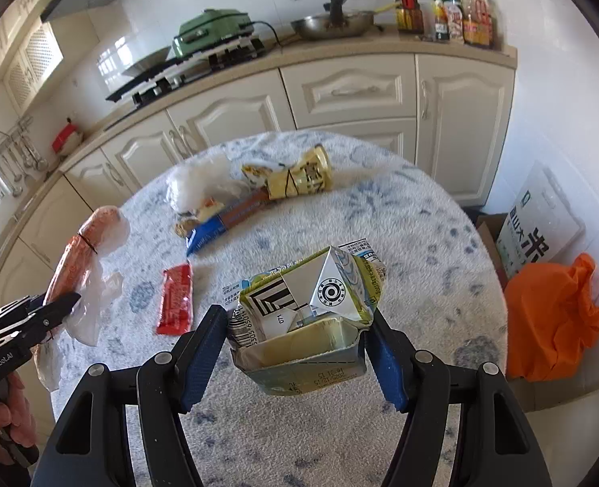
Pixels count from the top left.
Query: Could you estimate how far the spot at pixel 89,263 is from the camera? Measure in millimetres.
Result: Roughly 142 millimetres
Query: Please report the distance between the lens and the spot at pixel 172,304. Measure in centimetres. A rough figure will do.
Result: Roughly 20 centimetres
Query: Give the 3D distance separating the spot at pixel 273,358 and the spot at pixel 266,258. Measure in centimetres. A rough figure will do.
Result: Roughly 13 centimetres
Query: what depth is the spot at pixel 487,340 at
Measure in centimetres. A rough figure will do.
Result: Roughly 13 centimetres
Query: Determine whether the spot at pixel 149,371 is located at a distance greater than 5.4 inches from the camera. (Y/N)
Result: N
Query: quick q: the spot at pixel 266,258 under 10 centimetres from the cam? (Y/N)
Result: N
